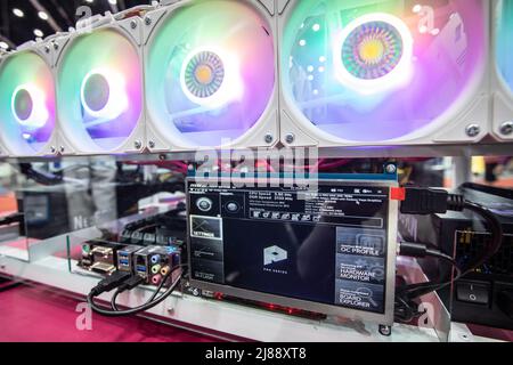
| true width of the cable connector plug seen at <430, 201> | 2cm |
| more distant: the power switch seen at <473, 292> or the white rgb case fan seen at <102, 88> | the white rgb case fan |
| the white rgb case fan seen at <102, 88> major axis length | 13cm |
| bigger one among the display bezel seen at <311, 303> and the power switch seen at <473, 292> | the display bezel |
